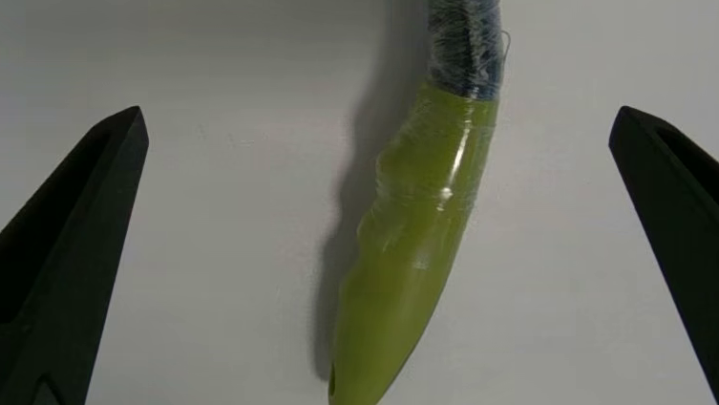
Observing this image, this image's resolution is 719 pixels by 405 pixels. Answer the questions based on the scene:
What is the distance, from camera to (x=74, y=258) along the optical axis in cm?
8.5

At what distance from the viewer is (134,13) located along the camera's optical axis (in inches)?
6.59

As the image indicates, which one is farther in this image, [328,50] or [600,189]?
[600,189]

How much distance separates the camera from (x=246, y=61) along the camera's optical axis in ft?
0.58

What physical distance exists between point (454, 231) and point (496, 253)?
0.05m

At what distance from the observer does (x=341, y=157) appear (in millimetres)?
190

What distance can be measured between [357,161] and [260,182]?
0.03 meters

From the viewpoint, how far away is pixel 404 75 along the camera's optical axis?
0.605 ft

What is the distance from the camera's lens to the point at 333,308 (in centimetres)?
20.7

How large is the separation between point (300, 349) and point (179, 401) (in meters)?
0.04

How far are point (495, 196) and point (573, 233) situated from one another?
32mm

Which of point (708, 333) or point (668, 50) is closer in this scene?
point (708, 333)

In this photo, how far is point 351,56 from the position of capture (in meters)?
0.18

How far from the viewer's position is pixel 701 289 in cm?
9.6

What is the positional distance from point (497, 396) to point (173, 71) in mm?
158

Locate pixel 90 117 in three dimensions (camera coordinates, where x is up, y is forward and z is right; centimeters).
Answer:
(2.5, 17.5, -7.9)

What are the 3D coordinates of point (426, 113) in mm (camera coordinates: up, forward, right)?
(23, 157, 17)

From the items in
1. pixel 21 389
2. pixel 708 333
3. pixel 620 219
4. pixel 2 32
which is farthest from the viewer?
pixel 620 219

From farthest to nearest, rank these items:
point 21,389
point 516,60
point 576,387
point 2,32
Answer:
1. point 576,387
2. point 516,60
3. point 2,32
4. point 21,389

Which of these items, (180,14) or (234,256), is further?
(234,256)

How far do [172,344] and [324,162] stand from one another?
0.08 m

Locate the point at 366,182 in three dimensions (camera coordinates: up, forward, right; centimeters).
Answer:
(0.6, 19.4, 0.2)

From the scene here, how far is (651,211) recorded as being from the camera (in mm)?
110
